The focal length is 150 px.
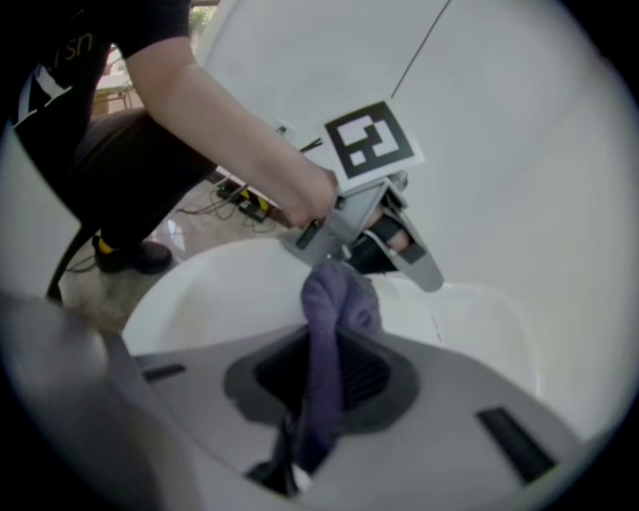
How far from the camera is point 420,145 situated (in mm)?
461

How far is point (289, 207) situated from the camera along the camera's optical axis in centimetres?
14.6

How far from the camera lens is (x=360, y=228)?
10.9 centimetres

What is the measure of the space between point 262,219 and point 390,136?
2.360 feet

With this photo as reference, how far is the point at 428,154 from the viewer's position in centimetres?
47.2

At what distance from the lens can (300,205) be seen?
0.462 feet

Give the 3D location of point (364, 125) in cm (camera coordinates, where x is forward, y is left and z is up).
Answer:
(8.5, -3.1, 8.9)

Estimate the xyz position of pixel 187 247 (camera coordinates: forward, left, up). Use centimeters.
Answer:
(46.8, 50.9, 1.8)

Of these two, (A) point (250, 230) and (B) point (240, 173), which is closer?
(B) point (240, 173)

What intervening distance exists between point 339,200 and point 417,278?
111 mm

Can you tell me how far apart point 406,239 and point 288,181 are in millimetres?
118

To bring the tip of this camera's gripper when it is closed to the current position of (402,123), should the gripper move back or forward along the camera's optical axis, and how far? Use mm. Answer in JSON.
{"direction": "back", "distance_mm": 27}

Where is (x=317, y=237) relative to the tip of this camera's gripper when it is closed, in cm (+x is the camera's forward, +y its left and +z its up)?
(4.4, -0.3, 6.8)

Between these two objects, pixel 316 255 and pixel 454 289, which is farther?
pixel 454 289

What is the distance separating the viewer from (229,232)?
0.610 m

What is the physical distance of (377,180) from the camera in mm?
95

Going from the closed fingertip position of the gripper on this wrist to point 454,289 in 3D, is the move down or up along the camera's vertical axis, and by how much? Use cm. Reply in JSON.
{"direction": "down", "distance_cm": 3.3}

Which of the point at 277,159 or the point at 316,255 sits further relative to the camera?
the point at 316,255

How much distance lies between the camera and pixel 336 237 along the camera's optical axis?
143 mm

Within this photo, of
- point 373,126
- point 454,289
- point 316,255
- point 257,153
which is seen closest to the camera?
point 373,126

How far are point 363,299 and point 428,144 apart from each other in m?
0.689

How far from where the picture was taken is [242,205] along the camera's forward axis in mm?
670

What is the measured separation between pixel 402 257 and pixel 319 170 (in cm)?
11.0

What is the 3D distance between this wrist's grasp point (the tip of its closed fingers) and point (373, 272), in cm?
12.2

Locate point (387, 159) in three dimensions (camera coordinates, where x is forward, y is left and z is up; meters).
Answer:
(0.089, -0.046, 0.063)

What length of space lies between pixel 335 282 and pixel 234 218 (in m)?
0.704

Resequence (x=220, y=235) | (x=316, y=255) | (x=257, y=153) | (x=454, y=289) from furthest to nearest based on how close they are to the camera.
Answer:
(x=220, y=235)
(x=454, y=289)
(x=316, y=255)
(x=257, y=153)
